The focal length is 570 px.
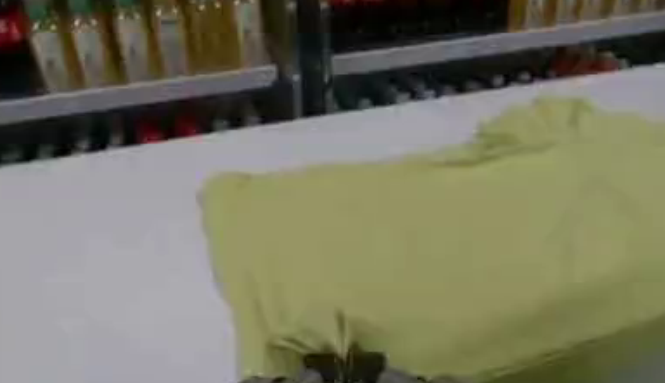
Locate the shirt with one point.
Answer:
[567, 241]

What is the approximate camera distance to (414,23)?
1204 mm

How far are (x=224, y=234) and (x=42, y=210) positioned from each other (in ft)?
0.582

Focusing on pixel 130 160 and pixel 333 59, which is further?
pixel 333 59

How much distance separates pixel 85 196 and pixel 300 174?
0.191 m

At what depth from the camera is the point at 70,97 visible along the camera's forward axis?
40.01 inches

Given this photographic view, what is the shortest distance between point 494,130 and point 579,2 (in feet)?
2.887

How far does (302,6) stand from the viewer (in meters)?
1.007

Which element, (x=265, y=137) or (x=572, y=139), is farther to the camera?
(x=265, y=137)

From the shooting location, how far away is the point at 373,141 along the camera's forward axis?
1.918ft

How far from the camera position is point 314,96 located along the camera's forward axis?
1.071 meters

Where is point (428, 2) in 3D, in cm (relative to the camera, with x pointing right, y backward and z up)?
(19.4, -119.1, 38.3)

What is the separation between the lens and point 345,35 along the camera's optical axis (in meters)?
1.169

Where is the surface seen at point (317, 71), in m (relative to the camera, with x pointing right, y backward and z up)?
(-0.029, -1.060, 0.218)

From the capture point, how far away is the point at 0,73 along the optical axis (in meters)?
1.001

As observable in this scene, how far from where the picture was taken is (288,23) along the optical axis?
101.5 centimetres

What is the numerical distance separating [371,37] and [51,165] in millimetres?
776

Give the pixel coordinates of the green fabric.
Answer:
(359,279)

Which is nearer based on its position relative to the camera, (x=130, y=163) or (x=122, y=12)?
(x=130, y=163)
